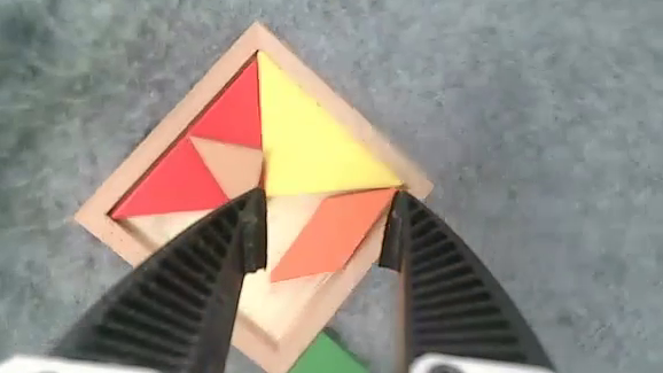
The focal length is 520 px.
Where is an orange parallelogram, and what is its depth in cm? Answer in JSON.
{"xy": [332, 233], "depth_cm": 25.9}
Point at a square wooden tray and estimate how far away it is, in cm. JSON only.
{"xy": [115, 218], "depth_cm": 24.3}
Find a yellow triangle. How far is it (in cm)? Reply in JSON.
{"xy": [305, 142], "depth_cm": 26.1}
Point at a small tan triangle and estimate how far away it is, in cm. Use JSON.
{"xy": [232, 162], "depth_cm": 25.2}
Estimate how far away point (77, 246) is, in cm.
24.3
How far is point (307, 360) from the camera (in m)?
0.26
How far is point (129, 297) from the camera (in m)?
0.09
